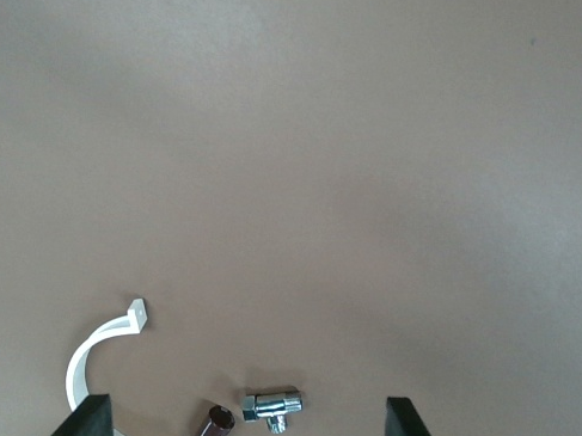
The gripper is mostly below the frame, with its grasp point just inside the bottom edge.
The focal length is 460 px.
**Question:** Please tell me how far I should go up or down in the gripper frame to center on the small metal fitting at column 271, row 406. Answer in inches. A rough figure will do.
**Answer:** Move the gripper 5 inches down.

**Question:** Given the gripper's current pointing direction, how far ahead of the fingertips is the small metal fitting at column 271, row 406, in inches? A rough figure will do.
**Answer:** Looks like 11 inches.

